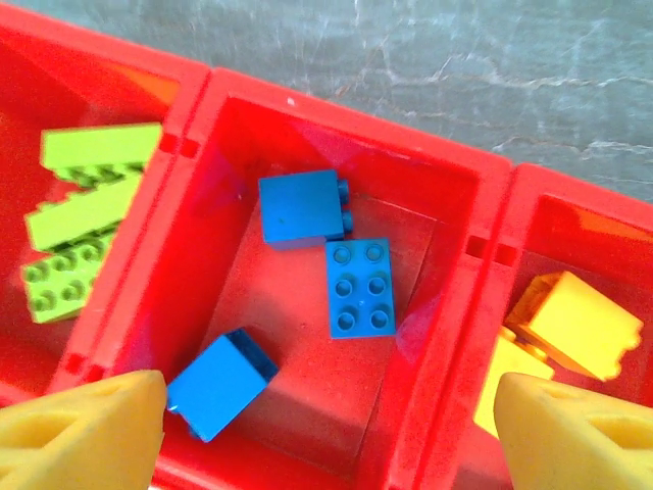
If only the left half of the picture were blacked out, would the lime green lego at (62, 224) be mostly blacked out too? Yes.
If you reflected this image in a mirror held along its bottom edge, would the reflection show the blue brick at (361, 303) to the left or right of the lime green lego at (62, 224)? Right.
